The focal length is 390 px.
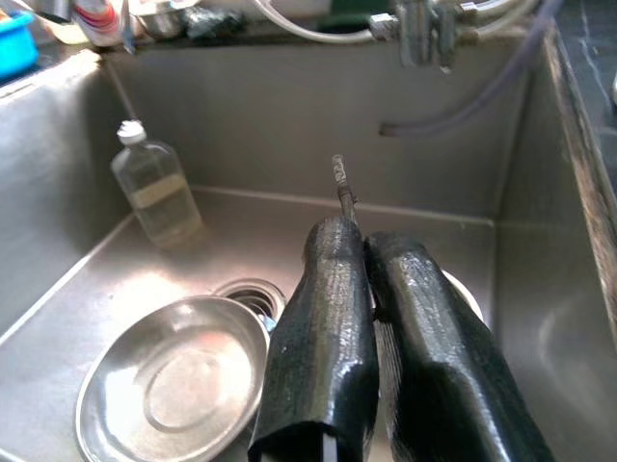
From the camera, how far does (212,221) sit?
1.893ft

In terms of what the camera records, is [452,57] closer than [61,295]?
Yes

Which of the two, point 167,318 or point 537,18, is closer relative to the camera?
point 537,18

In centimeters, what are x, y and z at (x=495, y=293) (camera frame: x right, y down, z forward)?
(18.0, 6.5, 38.3)

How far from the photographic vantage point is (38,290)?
0.49 metres

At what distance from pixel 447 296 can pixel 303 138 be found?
452 mm

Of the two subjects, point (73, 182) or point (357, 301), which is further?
point (73, 182)

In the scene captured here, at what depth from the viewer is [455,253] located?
0.45 meters

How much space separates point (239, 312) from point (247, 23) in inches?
13.38

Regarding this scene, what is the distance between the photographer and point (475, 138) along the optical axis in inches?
16.15

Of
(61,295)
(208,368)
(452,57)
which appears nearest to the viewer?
(452,57)

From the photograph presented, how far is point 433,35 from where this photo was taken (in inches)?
10.50

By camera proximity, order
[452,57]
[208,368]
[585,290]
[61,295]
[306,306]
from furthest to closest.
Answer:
[61,295] → [208,368] → [452,57] → [585,290] → [306,306]

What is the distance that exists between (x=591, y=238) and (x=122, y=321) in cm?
47.3

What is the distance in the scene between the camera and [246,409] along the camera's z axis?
14.28 inches

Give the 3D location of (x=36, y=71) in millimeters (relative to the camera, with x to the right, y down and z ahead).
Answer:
(-335, -190, 471)

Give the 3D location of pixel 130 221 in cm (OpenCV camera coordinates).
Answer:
(-28.0, -0.8, 60.1)

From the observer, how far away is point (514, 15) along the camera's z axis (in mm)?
257

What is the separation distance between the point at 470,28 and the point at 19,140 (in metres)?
0.49

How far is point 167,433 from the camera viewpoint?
36.6 centimetres

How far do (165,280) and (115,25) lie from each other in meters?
0.34

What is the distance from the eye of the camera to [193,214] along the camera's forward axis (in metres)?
0.56

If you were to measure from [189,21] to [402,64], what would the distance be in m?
0.31
